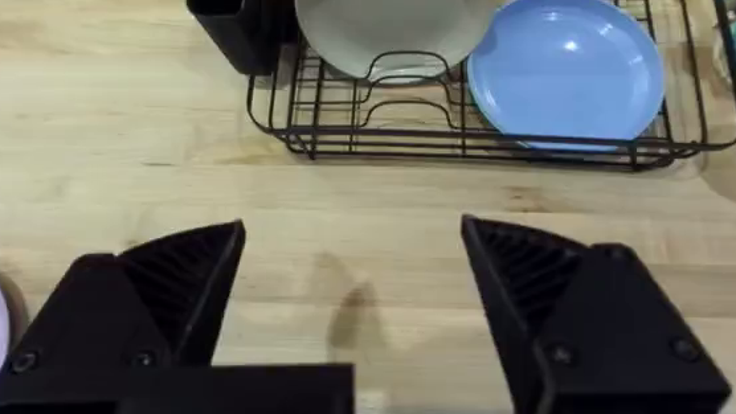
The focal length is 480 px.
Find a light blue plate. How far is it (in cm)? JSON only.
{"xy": [567, 72], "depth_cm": 47.6}
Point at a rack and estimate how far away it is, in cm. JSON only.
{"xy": [448, 151], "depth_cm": 48.5}
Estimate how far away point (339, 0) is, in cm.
44.5
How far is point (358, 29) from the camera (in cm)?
46.8
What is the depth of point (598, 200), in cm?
45.7
